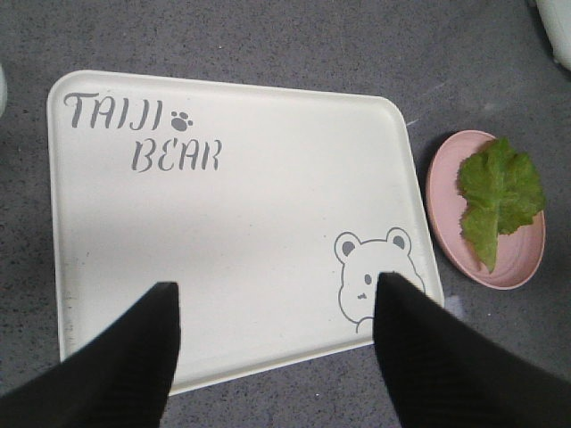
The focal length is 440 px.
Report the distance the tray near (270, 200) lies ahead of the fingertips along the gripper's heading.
11.4 inches
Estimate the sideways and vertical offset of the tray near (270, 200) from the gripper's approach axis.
right: 0.1 inches and down: 3.5 inches
